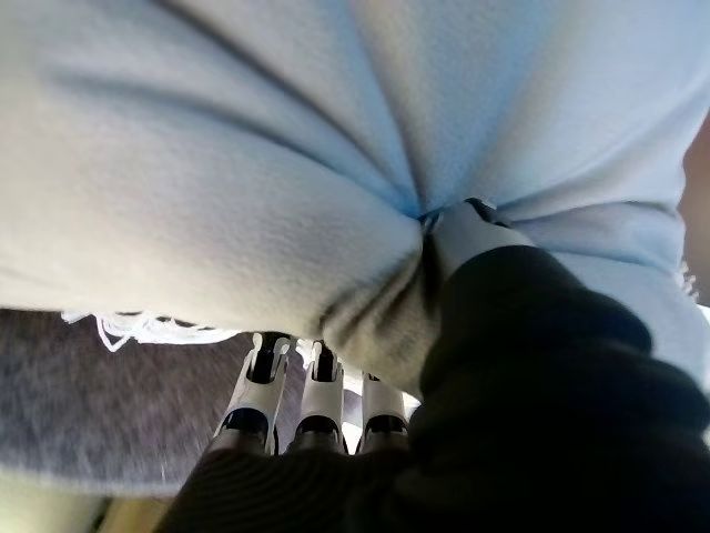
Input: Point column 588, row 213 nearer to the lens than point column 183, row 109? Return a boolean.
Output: False
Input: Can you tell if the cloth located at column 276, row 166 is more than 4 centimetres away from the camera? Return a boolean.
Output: True
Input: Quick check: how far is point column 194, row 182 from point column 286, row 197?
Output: 2.0 centimetres
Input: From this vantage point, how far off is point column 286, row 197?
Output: 7.6 centimetres
